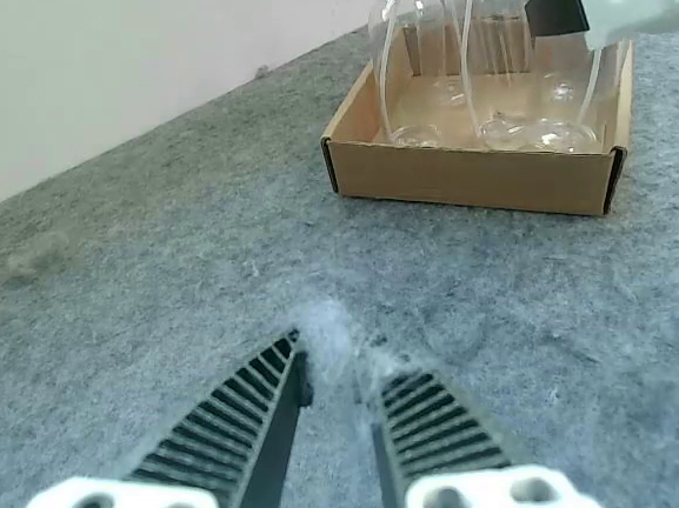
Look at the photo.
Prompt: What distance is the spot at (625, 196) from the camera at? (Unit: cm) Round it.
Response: 28

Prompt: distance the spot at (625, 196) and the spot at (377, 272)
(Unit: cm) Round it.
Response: 14

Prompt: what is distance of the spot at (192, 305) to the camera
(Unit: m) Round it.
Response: 0.29

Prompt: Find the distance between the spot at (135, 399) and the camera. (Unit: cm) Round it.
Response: 25

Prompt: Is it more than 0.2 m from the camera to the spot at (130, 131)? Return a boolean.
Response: True

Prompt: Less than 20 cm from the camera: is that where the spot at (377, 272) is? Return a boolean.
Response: False

